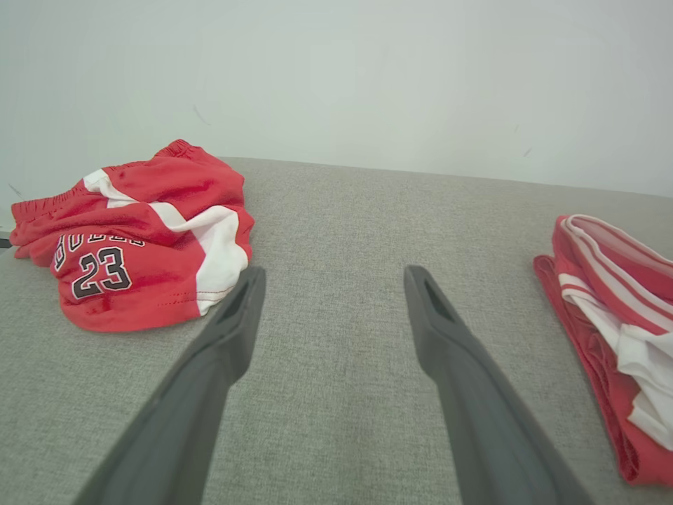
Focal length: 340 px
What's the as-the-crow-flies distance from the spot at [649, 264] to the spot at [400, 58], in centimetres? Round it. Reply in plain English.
The spot at [649, 264] and the spot at [400, 58] sit about 46 centimetres from each other.

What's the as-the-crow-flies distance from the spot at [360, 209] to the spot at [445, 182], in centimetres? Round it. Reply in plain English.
The spot at [360, 209] and the spot at [445, 182] sit about 14 centimetres from each other.

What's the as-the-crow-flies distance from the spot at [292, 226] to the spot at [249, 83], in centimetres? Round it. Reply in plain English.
The spot at [292, 226] and the spot at [249, 83] sit about 38 centimetres from each other.

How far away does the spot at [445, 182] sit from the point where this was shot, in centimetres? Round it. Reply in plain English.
The distance between the lens and the spot at [445, 182] is 41 centimetres.

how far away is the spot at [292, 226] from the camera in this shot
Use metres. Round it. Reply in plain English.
In camera coordinates, the spot at [292, 226] has a depth of 0.30 metres.

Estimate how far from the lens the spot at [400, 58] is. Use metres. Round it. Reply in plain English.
From the viewpoint of this photo, the spot at [400, 58] is 0.53 metres away.

